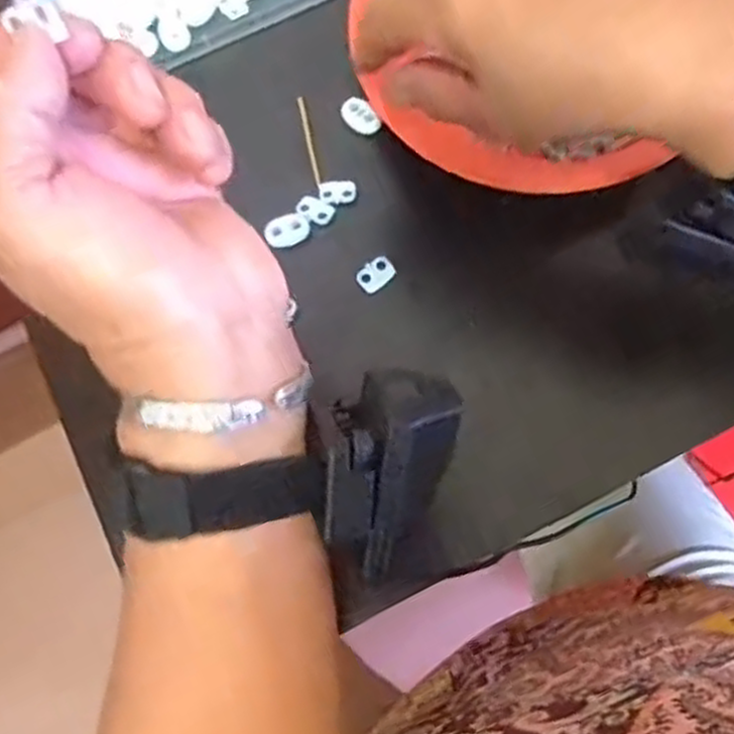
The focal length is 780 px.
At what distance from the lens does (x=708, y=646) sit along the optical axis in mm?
279

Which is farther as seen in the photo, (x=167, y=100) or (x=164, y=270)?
(x=167, y=100)

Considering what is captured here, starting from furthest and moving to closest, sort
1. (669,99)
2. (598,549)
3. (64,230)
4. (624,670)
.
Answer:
(598,549)
(624,670)
(669,99)
(64,230)

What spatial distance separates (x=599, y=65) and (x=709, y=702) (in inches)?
8.54

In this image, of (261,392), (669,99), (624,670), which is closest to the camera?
(261,392)

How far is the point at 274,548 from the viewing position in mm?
248

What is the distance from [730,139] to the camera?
26.5 centimetres

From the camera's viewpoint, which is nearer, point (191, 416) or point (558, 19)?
point (191, 416)

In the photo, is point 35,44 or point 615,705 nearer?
point 35,44

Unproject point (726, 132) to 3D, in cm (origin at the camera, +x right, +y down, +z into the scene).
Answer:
(12.4, -8.0, 26.4)

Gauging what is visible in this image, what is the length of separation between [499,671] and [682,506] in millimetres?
266

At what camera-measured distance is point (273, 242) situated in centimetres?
39.9

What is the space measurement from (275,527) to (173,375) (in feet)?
0.194

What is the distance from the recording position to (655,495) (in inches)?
22.67

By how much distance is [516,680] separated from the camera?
35.5 centimetres

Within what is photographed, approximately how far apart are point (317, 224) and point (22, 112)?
0.202 m

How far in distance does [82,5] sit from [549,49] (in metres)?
0.276

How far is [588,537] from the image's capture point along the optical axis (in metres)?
0.563

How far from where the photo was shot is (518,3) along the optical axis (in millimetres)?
268

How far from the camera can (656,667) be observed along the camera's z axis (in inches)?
11.34

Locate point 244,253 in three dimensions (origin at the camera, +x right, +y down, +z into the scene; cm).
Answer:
(-3.8, -3.5, 24.8)

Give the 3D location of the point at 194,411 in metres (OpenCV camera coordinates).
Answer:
(-0.048, 0.013, 0.223)

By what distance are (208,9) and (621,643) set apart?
390mm
